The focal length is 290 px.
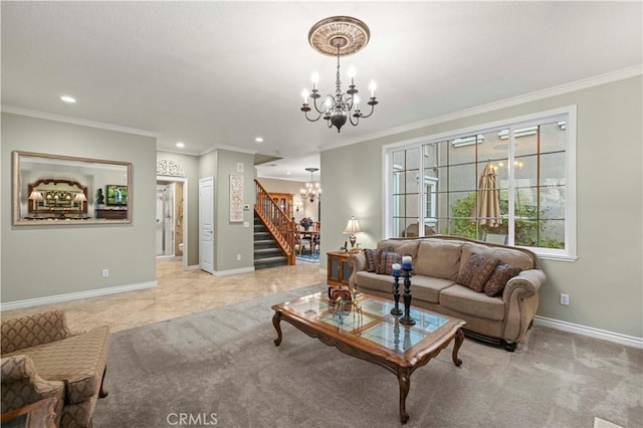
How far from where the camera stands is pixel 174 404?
2033mm

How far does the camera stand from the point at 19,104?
3930 millimetres

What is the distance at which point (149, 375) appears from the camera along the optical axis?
2.39 metres

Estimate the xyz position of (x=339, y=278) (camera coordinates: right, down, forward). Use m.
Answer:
(0.30, 1.12, 5.02)

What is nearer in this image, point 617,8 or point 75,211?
point 617,8

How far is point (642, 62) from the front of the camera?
112 inches

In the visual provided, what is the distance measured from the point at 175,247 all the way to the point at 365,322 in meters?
7.86

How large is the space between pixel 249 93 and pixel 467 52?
7.79ft

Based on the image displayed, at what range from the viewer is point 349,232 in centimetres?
520

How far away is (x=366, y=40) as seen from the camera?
7.75ft

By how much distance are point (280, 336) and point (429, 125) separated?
12.2 feet

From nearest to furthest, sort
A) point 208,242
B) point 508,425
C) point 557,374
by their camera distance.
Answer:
point 508,425
point 557,374
point 208,242

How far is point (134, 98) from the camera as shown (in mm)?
3676

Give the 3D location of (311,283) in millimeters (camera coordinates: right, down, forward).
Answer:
(-179, 1312, 5461)

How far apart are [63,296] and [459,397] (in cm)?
541

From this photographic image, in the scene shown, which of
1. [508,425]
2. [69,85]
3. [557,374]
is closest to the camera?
[508,425]

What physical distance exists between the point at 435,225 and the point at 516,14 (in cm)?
302

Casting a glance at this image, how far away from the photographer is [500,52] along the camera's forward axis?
2.64 m

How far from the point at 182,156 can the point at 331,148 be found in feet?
11.6

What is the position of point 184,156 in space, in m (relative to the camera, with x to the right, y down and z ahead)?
(-3.23, -1.36, 6.84)

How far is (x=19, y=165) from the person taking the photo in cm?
412

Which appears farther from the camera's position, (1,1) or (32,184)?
(32,184)

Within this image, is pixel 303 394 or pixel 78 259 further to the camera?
pixel 78 259
